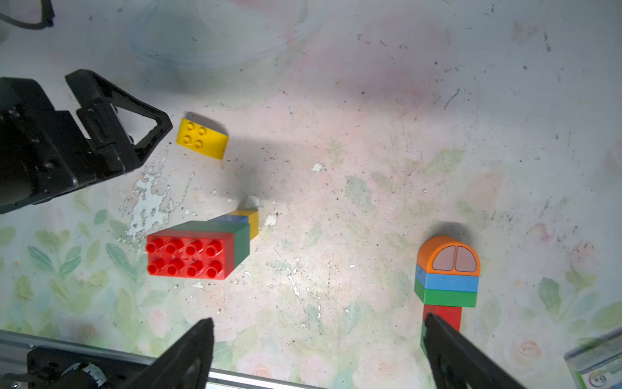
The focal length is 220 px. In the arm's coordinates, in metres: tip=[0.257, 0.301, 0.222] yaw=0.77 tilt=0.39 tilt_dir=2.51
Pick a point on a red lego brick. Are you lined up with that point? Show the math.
Red lego brick: at (186, 254)
Where the gripper would land: (325, 227)
Error right in the image ≈ -0.108 m
Error up in the image ≈ 0.004 m
Image right, in the arm's axes = (cos(yaw), sin(yaw)) = (cos(0.77), sin(0.77)) = (0.718, 0.696)
Image up, in the arm's axes = (-sin(yaw), cos(yaw)) = (-0.696, 0.718)
Move = error right × image right + error up × image up = -0.108 × (0.718, 0.696) + 0.004 × (-0.696, 0.718) = (-0.080, -0.072) m
New position = tip + move = (0.257, 0.301) + (-0.080, -0.072) = (0.177, 0.229) m
Distance to move = √((-0.080)² + (-0.072)²) = 0.108 m
Lined up (within 0.02 m)? 0.108 ≥ 0.02, so no
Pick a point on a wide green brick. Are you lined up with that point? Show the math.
Wide green brick: at (432, 297)
Where the gripper would land: (325, 227)
Error right in the image ≈ 0.133 m
Error up in the image ≈ -0.074 m
Image right, in the arm's axes = (cos(yaw), sin(yaw)) = (cos(0.77), sin(0.77)) = (0.718, 0.696)
Image up, in the arm's axes = (-sin(yaw), cos(yaw)) = (-0.696, 0.718)
Move = error right × image right + error up × image up = 0.133 × (0.718, 0.696) + (-0.074) × (-0.696, 0.718) = (0.147, 0.039) m
New position = tip + move = (0.257, 0.301) + (0.147, 0.039) = (0.404, 0.340) m
Distance to move = √(0.147² + 0.039²) = 0.152 m
Lined up (within 0.02 m)? 0.152 ≥ 0.02, so no
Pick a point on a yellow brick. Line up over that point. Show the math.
Yellow brick: at (197, 138)
Where the gripper would land: (325, 227)
Error right in the image ≈ -0.164 m
Error up in the image ≈ 0.109 m
Image right, in the arm's axes = (cos(yaw), sin(yaw)) = (cos(0.77), sin(0.77)) = (0.718, 0.696)
Image up, in the arm's axes = (-sin(yaw), cos(yaw)) = (-0.696, 0.718)
Move = error right × image right + error up × image up = -0.164 × (0.718, 0.696) + 0.109 × (-0.696, 0.718) = (-0.194, -0.036) m
New position = tip + move = (0.257, 0.301) + (-0.194, -0.036) = (0.063, 0.265) m
Distance to move = √((-0.194)² + (-0.036)²) = 0.197 m
Already lined up (within 0.02 m)? 0.197 ≥ 0.02, so no
